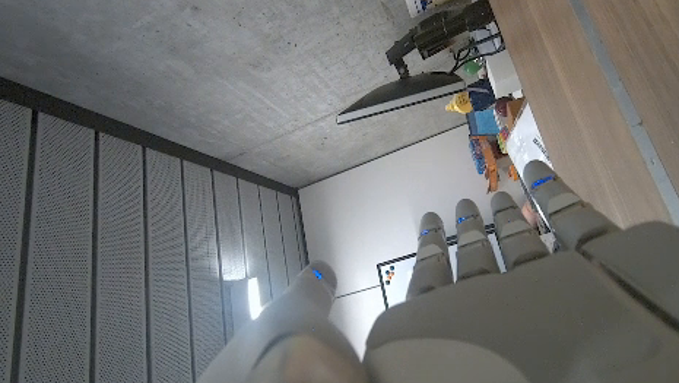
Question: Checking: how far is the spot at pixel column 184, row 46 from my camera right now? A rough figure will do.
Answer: About 131 centimetres.

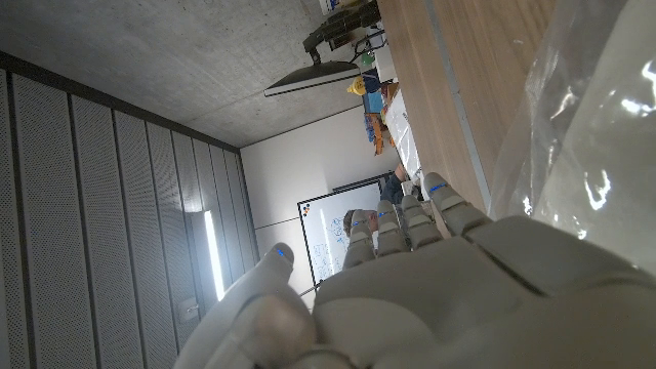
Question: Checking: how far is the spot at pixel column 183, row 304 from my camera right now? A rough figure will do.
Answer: About 151 centimetres.

